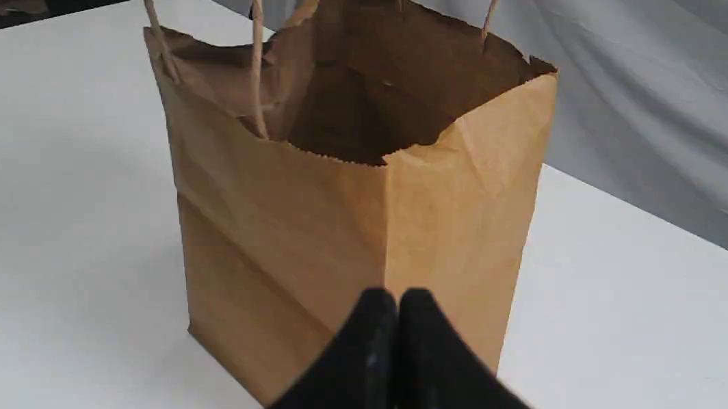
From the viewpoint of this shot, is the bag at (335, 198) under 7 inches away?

no

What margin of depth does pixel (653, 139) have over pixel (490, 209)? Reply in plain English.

The distance from the camera to pixel (653, 139) minus the distance to pixel (490, 209) comes out to 37.4 inches.

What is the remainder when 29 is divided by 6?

The remainder is 5, since 6 times 4 is 24.

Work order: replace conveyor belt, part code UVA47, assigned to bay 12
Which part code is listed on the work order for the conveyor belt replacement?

UVA47

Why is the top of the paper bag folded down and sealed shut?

It isn't sealed; the top of the bag is open.

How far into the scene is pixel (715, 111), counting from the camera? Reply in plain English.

In camera coordinates, pixel (715, 111) has a depth of 45.9 inches.

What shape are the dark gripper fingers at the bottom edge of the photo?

They are narrow at the top and flare outward toward the bottom, with a thin gap between them.

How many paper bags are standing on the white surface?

Just one

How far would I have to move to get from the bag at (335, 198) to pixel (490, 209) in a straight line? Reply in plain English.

Between the bag at (335, 198) and pixel (490, 209), the distance is 4.0 inches.

